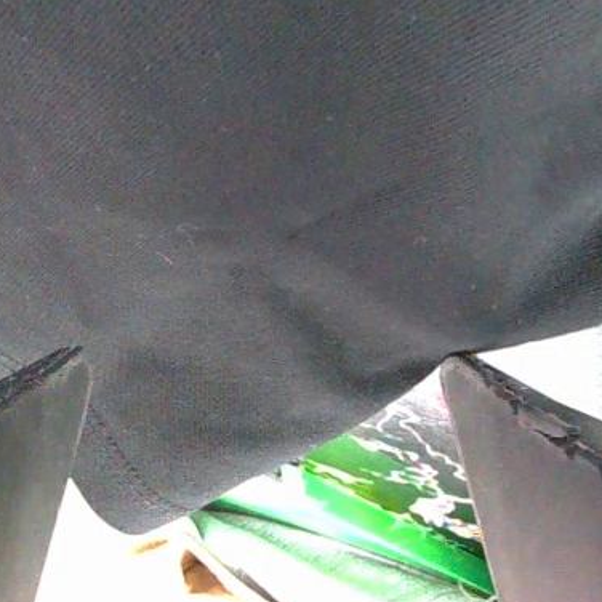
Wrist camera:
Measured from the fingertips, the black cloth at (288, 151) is 5.6 cm away.
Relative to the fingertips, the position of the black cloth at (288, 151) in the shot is higher.
